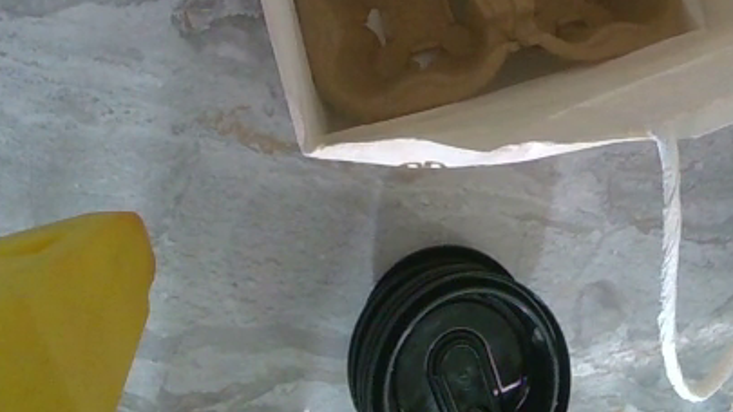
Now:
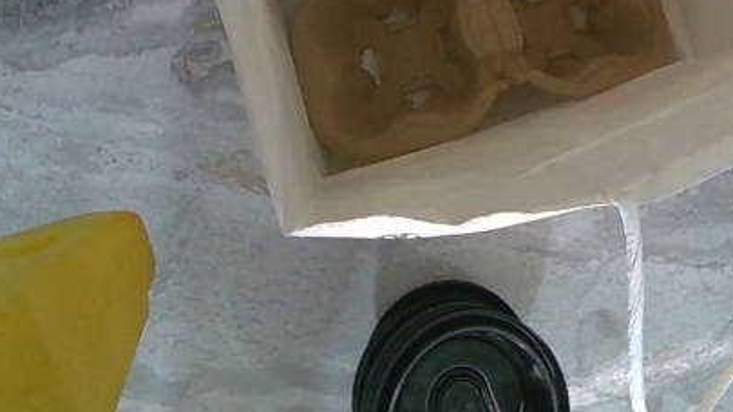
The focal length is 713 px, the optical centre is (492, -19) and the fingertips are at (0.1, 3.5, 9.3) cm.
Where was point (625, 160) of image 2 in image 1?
[657, 103]
